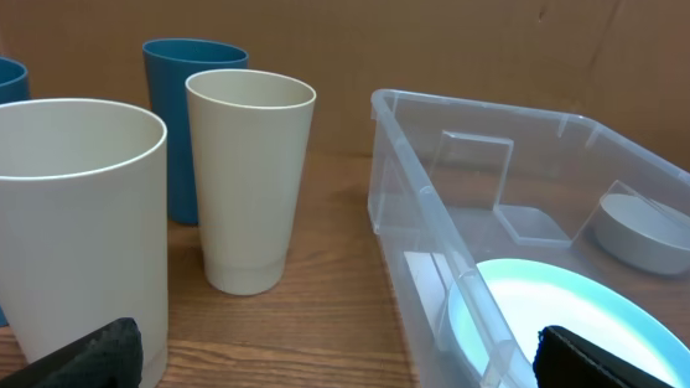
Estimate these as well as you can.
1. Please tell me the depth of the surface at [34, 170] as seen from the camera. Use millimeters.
Approx. 203 millimeters
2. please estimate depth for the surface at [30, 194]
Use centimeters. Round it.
Approx. 14 centimeters
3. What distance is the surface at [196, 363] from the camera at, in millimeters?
Approx. 272 millimeters
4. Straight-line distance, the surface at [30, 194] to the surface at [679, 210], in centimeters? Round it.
Approx. 47 centimeters
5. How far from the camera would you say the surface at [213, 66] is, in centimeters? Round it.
Approx. 32 centimeters
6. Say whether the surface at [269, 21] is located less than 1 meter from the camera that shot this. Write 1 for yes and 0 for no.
1
